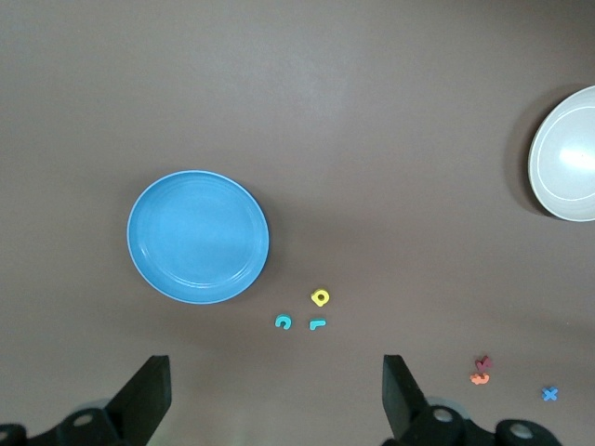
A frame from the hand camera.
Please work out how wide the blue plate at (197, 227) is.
19.8 cm.
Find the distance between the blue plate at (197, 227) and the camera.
52.6 cm.
